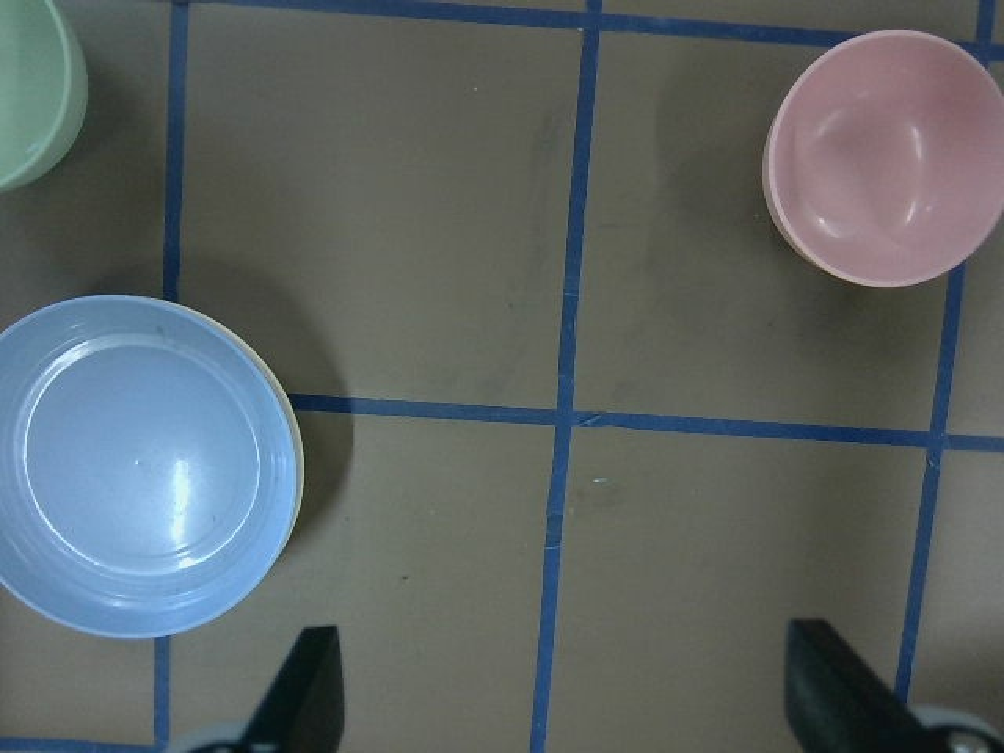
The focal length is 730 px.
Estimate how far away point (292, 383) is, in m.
0.452
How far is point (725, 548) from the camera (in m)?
0.464
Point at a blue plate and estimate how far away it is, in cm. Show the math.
Location: (151, 454)
Edges: (151, 300), (151, 636)
Apparent size = 636 - 300 = 336 px
Physical size ~ 20.3 cm
Distance from the camera = focal length * physical size / apparent size = 730 * 20.3 / 336 = 44.1 cm
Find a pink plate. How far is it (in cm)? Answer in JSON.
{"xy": [883, 156], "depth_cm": 43.5}
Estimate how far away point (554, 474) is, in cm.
45.6
